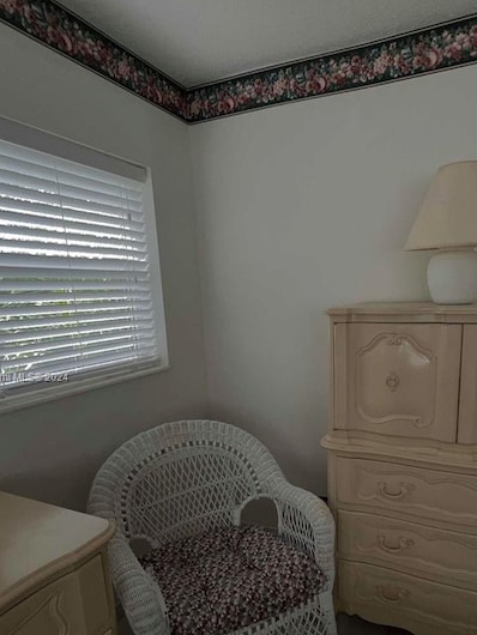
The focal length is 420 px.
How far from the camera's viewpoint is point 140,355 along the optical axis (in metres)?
1.91

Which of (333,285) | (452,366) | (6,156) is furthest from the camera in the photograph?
(333,285)

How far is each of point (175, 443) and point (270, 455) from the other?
0.39 metres

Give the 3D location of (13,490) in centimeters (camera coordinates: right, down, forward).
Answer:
(-72, 58, 140)

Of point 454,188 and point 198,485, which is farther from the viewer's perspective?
point 198,485

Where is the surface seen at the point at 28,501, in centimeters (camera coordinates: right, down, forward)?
(-58, 52, 119)

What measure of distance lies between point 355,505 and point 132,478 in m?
0.84

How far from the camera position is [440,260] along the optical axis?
139 centimetres

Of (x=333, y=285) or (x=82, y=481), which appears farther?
(x=333, y=285)

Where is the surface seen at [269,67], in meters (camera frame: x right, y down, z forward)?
(0.15, -1.03, 1.94)

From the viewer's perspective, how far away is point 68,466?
1.56 meters

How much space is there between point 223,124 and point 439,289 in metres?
1.29

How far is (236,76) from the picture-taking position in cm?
202

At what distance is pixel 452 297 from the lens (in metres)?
1.38

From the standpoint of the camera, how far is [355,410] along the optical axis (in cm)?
143

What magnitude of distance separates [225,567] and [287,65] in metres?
2.00

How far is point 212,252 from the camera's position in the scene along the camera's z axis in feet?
7.13

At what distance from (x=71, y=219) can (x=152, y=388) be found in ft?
2.43

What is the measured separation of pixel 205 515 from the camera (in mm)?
1670

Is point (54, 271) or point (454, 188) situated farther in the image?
point (54, 271)

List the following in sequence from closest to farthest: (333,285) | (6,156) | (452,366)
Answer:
(452,366) < (6,156) < (333,285)

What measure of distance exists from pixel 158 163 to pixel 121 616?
1.97 metres

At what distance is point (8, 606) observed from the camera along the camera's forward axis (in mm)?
804
